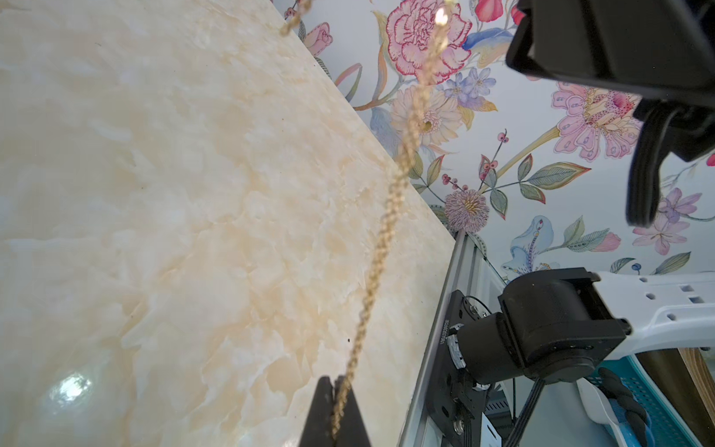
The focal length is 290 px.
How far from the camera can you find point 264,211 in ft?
0.873

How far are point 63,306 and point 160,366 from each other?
55mm

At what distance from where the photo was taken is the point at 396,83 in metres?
0.593

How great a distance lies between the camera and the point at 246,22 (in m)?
0.429

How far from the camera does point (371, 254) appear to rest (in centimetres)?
35.2

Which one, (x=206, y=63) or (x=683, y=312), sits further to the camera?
(x=206, y=63)

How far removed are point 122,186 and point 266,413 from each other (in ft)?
0.555

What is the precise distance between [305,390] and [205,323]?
8.3cm

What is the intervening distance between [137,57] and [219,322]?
23.6 cm

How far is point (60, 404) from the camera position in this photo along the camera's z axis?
12.1 cm

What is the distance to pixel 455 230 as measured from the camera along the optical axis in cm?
64.4

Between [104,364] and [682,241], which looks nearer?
[104,364]

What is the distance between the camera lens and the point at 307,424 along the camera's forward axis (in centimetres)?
7.2

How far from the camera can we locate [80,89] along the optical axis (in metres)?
0.199

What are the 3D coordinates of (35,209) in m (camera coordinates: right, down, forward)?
(-0.177, -0.007, 0.147)

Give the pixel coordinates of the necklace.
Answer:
[383,244]

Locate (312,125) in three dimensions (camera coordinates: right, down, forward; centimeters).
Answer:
(-6.4, -12.9, 41.3)
